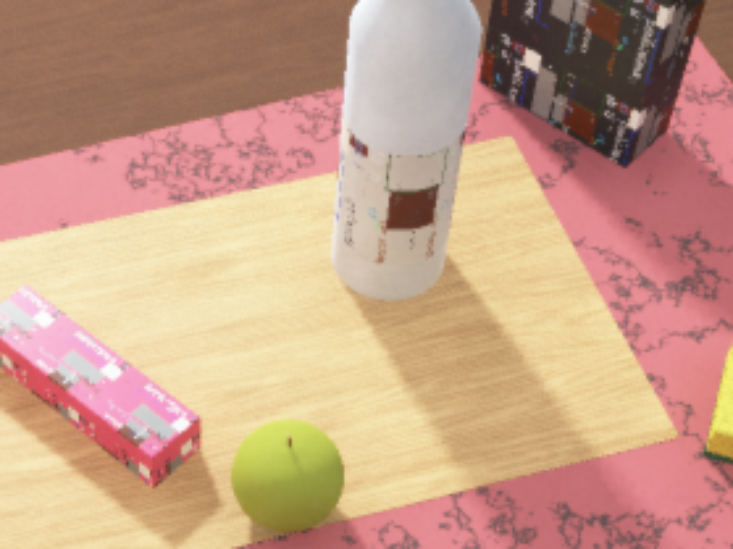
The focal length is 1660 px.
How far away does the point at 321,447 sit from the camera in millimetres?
1096

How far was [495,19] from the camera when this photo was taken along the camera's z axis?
1.383 meters

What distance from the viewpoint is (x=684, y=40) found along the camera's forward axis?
1322mm

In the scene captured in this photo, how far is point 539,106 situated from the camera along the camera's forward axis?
4.613 ft

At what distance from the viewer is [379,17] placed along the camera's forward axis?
3.591 feet

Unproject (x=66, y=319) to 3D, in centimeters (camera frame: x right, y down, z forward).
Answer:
(-21.7, 3.2, 118.7)

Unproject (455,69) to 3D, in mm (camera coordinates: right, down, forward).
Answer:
(58, -134, 1107)

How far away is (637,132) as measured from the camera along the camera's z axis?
1354 mm

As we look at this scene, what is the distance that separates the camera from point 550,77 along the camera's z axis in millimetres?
1378

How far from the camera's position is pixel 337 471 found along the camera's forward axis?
109.9 centimetres

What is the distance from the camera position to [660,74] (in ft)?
4.338
